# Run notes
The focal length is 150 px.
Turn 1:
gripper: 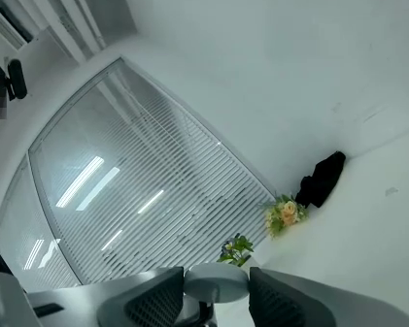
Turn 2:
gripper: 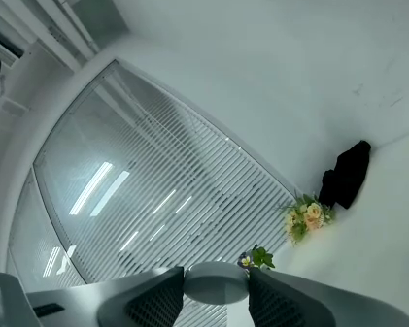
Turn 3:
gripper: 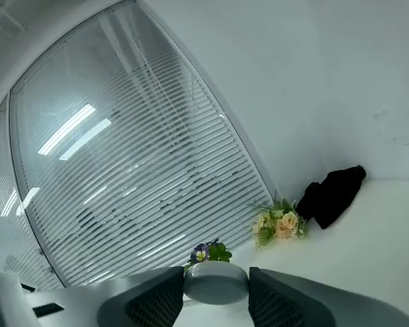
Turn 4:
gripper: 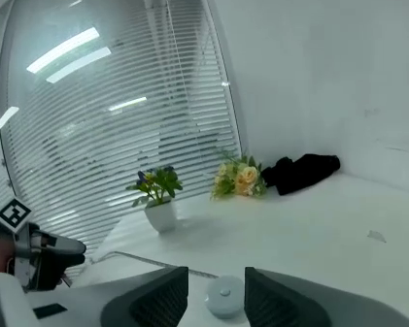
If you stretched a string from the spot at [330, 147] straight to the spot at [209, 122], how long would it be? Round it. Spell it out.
Forty-six centimetres

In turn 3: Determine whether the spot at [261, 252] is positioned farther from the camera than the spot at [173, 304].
Yes

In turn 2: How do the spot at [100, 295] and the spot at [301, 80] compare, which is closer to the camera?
The spot at [100, 295]

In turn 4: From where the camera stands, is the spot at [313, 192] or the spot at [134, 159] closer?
The spot at [313, 192]

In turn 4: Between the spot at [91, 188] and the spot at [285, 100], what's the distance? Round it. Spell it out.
Eighty-four centimetres

